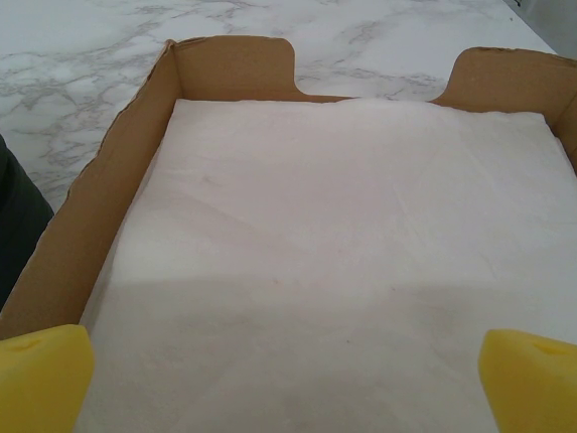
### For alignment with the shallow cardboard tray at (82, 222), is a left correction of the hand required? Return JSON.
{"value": true}

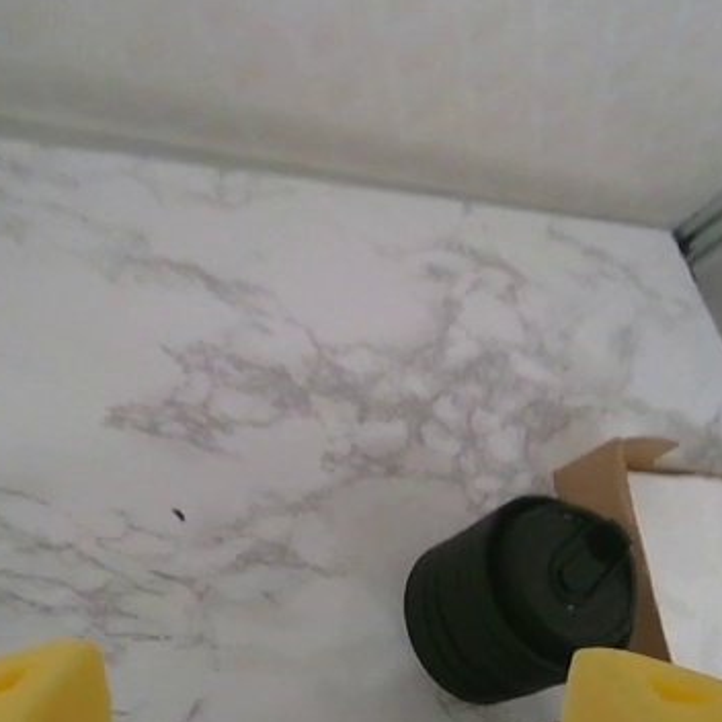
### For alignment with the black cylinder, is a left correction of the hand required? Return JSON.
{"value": false}

